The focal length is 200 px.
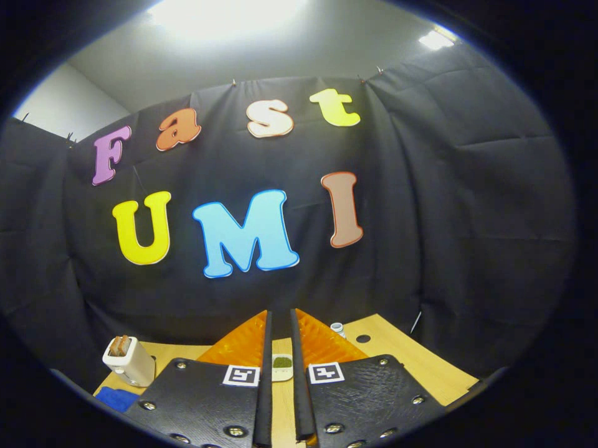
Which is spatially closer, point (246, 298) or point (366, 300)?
point (246, 298)

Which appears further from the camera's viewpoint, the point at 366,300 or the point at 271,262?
the point at 366,300

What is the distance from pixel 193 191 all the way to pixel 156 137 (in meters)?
0.331

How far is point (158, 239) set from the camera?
560mm

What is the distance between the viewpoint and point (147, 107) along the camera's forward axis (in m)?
0.530

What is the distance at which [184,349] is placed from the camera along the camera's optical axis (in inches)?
21.33

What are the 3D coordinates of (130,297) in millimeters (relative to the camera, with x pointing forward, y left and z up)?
(510, 640, -329)

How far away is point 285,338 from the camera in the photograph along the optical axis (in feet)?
2.229

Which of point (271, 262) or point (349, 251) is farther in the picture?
point (349, 251)

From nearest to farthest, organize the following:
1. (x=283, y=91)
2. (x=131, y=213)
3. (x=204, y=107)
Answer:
(x=131, y=213), (x=204, y=107), (x=283, y=91)

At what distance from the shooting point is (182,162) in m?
0.591

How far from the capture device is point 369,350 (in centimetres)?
53.3

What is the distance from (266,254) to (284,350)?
0.426m

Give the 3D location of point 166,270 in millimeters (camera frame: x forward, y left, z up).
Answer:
(563, 454, -184)

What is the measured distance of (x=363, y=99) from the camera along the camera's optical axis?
753mm

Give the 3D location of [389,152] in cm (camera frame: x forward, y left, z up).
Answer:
(73.6, -38.6, 34.6)

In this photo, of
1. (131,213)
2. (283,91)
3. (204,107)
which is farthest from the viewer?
(283,91)

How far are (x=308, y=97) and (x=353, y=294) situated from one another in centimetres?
97.9

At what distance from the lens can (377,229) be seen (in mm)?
769

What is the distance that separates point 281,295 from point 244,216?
0.341 meters

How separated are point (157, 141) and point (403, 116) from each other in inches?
40.66

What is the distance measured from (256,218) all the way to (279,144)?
0.322 m

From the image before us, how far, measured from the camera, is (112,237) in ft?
1.642
